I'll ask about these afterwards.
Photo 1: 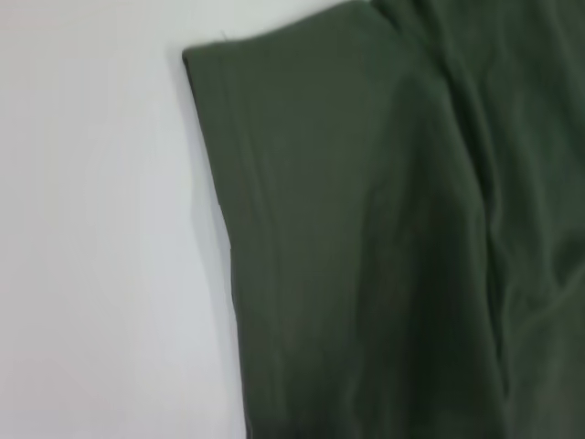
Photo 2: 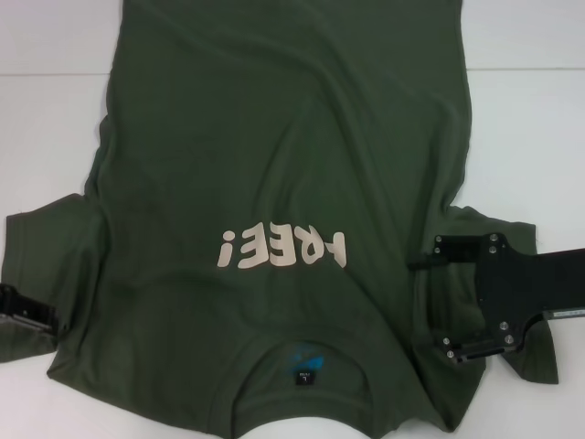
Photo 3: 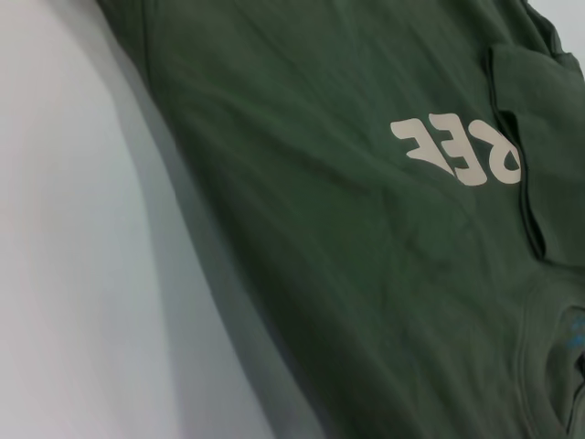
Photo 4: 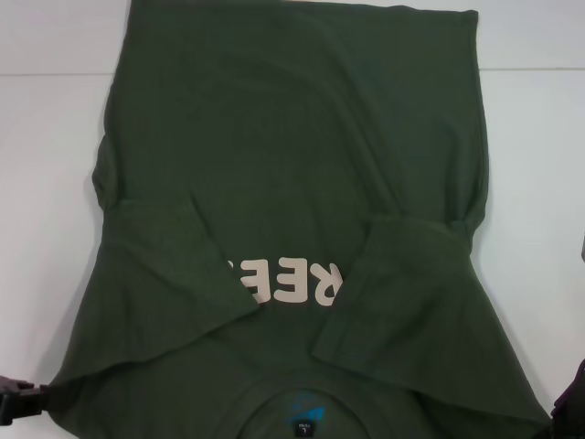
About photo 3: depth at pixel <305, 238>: 25.0 cm
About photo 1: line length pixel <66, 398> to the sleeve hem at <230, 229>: 8.2 cm
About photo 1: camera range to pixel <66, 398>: 19.3 cm
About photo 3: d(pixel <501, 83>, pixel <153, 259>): 33.2 cm
